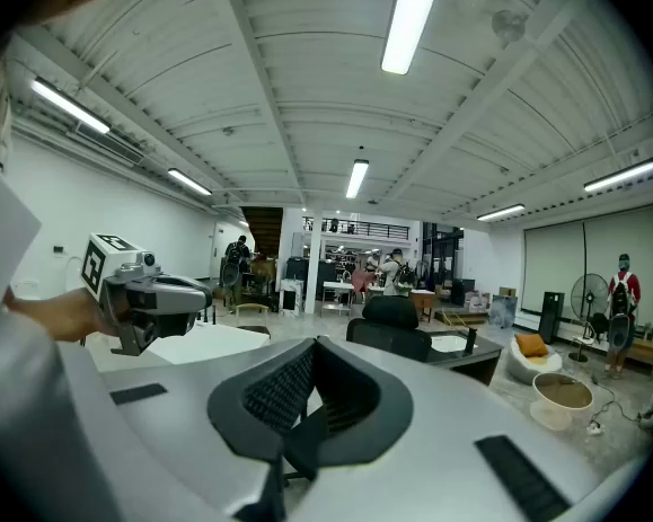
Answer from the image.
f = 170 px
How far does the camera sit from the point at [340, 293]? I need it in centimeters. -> Maybe 447.4 centimeters.
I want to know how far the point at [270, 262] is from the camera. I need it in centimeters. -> Depth: 438.5 centimeters.
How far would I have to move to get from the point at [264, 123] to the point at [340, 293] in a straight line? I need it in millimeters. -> Around 3963 millimeters, point to point.
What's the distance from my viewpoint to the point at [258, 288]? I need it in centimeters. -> It's roughly 417.2 centimeters from the lens.
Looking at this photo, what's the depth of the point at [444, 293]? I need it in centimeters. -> About 537.6 centimeters from the camera.
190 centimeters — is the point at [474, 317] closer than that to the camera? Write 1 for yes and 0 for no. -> 0
